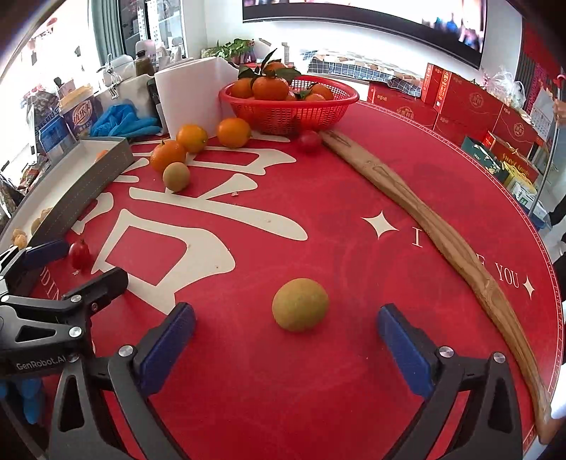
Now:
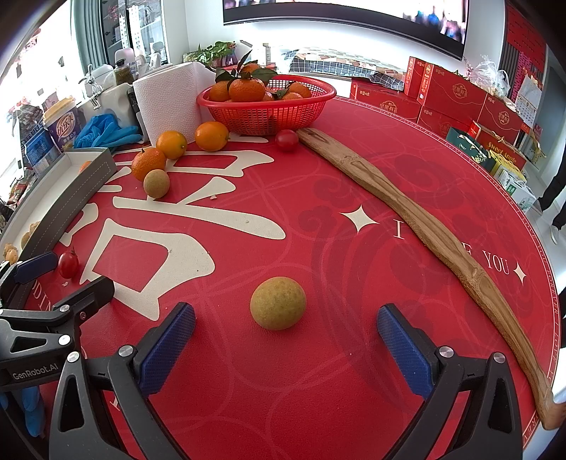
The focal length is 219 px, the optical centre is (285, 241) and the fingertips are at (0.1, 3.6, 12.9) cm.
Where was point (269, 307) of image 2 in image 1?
[293, 309]
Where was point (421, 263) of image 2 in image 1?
[438, 272]
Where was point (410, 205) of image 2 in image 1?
[429, 213]
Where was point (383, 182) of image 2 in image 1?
[404, 189]
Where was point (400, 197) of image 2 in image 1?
[420, 205]
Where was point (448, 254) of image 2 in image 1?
[463, 265]
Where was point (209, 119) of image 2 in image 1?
[231, 115]
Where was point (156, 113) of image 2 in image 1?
[176, 105]
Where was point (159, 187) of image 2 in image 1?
[179, 180]
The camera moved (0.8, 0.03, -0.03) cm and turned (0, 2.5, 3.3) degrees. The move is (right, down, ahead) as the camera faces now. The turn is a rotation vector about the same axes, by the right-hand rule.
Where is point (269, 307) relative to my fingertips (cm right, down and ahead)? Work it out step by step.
Match in image 1: (293, 309)
Lens distortion: small
With the camera's turn undone = (293, 309) rotated by (0, -2.5, -3.3) degrees = (287, 309)
Shift in x = 287 - 269 = 18 px
Pixels from centre = 287 - 285 = 2 px
Depth = (focal length * move right - pixels from centre * move ahead) / shift = (219 * 0.8 - 2 * (-0.03)) / 18 = (175.2 - (-0.06)) / 18 = 175.26 / 18 = 9.7 cm
Right of the camera = (x - centre x) * depth / focal length = (269 - 285) * 9.7 / 219 = -0.7 cm
Down from the camera = (y - centre y) * depth / focal length = (307 - 241) * 9.7 / 219 = 2.9 cm
From the fingertips = (right, down, depth) - fingertips = (-0.7, 2.9, 9.7) - (0.1, 3.6, 12.9) = (-0.8, -0.7, -3.2) cm
Between the fingers? maybe
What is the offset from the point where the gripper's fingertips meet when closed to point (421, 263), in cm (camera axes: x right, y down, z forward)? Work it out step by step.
Match in image 1: (438, 272)
Lens distortion: too large to triangulate
Depth by eye ≈ 13.3 cm
Right of the camera ≈ 9.7 cm
Down from the camera ≈ 1.5 cm
From the fingertips = (right, down, depth) - fingertips = (9.7, 1.5, 13.3) - (0.1, 3.6, 12.9) = (9.6, -2.1, 0.4) cm
Between the fingers? no
